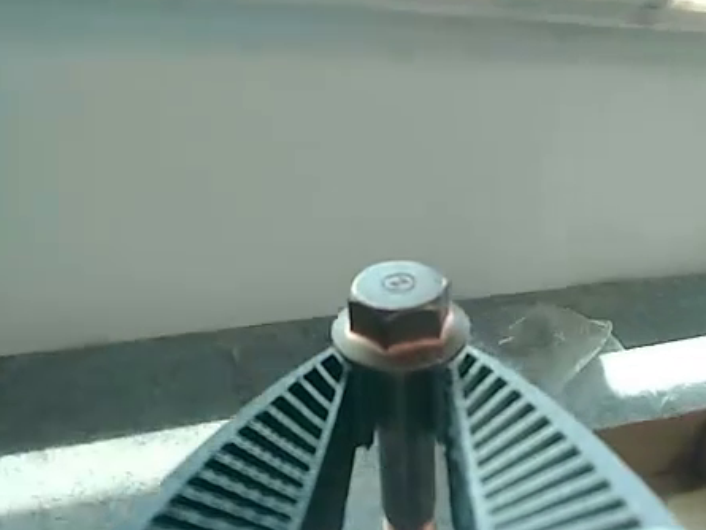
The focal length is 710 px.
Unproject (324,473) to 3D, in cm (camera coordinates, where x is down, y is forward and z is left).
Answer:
(2.8, 9.9, 0.4)

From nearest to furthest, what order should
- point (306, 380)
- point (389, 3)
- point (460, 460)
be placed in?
1. point (460, 460)
2. point (306, 380)
3. point (389, 3)

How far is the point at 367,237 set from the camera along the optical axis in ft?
1.798

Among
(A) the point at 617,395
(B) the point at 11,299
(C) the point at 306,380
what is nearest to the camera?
(C) the point at 306,380

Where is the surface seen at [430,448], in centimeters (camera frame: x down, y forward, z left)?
(3.0, 11.8, -1.3)

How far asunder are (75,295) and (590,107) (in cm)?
40.8

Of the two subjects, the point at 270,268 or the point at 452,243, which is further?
the point at 452,243

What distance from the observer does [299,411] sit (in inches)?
4.18

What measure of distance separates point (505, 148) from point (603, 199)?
0.122 metres

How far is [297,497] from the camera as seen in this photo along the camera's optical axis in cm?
9.2

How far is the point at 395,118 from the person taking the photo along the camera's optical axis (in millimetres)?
508

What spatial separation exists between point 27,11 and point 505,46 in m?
0.306

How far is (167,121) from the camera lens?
457mm

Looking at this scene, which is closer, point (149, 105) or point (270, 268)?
point (149, 105)

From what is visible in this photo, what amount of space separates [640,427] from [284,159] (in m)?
0.285

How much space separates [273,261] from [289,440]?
43.4cm

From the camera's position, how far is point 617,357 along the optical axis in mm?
569

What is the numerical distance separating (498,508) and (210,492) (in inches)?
1.42

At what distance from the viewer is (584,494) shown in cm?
8.3

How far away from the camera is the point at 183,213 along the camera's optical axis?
49.0 cm

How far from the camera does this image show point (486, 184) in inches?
22.11

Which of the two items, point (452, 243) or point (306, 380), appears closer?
point (306, 380)

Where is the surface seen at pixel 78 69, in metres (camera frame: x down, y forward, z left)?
(-0.114, 0.427, 0.158)
